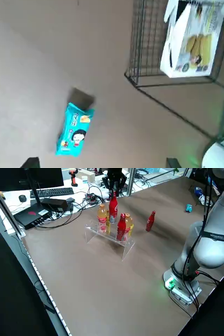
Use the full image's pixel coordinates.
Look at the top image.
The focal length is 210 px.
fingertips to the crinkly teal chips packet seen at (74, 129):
0.273 m
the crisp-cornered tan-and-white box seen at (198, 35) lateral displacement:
Right by 0.153 m
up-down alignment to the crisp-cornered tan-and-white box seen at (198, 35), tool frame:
Up by 0.116 m
